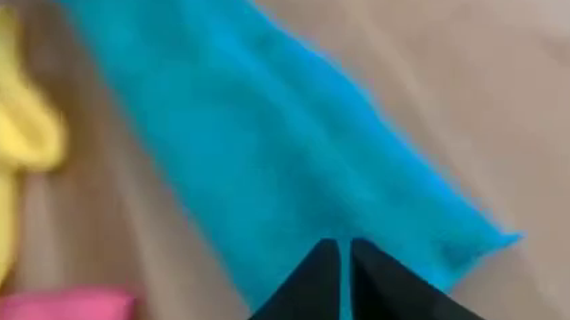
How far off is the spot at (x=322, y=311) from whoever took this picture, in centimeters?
approx. 6.7 cm
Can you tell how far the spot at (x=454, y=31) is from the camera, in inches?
approx. 7.2 in
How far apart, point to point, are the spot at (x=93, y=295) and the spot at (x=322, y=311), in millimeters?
approx. 148 mm
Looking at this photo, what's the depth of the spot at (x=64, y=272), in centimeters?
approx. 20.5 cm
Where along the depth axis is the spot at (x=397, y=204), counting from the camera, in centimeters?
approx. 15.7 cm
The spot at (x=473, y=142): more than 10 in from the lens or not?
no
